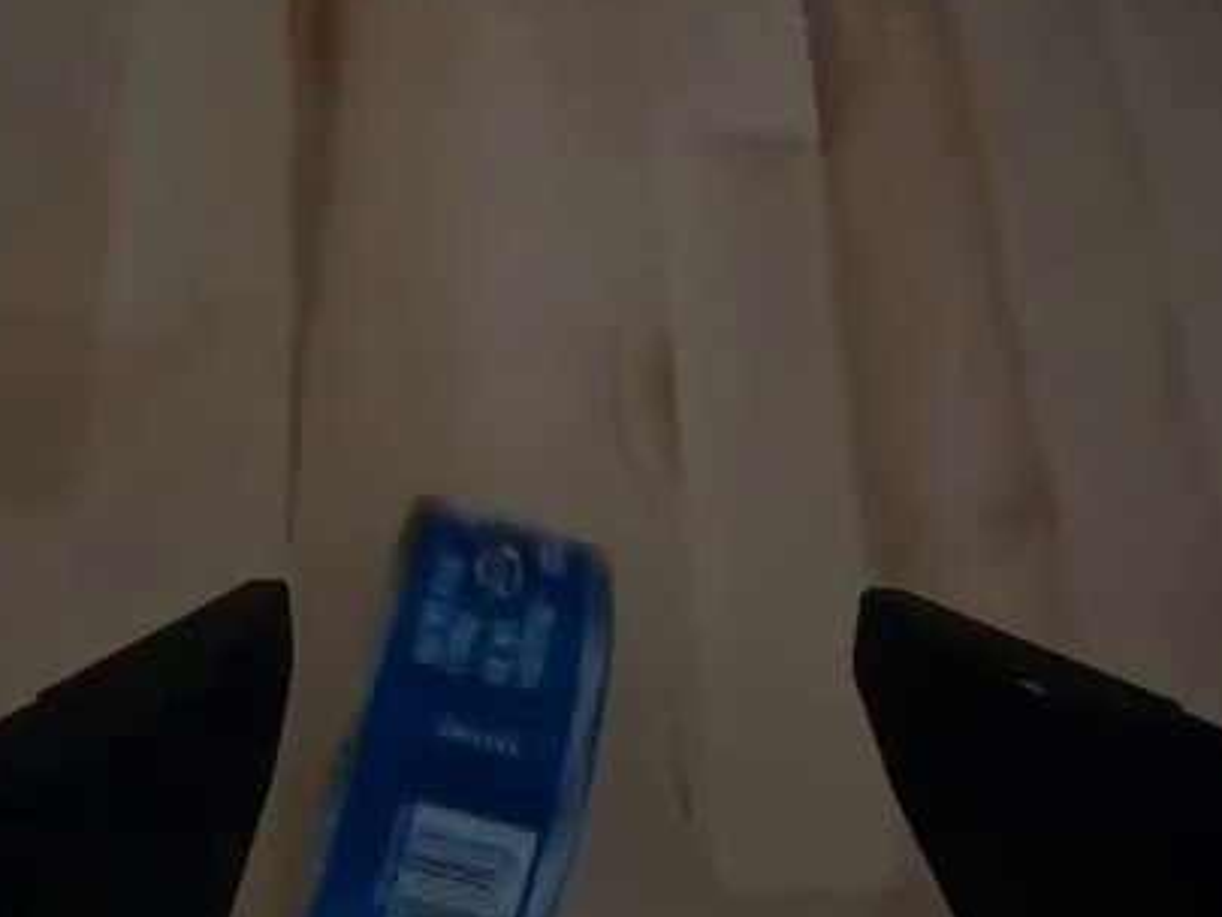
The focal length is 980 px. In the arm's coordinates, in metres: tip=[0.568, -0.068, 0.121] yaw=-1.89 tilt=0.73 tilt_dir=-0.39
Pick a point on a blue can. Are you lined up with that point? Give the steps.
Blue can: pixel (457, 791)
Where the gripper would land, going straight down: (517, 743)
Gap right in the image ≈ -0.014 m
Gap up in the image ≈ -0.015 m
Image right, in the arm's axes = (cos(yaw), sin(yaw)) = (cos(-1.89), sin(-1.89)) = (-0.314, -0.949)
Image up, in the arm's axes = (-sin(yaw), cos(yaw)) = (0.949, -0.314)
Move = gap right × image right + gap up × image up = -0.014 × (-0.314, -0.949) + (-0.015) × (0.949, -0.314) = (-0.010, 0.018) m
Goal = tip + move = (0.568, -0.068) + (-0.010, 0.018) = (0.558, -0.050) m
Length of the move = √((-0.010)² + 0.018²) = 0.021 m
Lined up (within 0.02 m)? 0.021 ≥ 0.02, so no
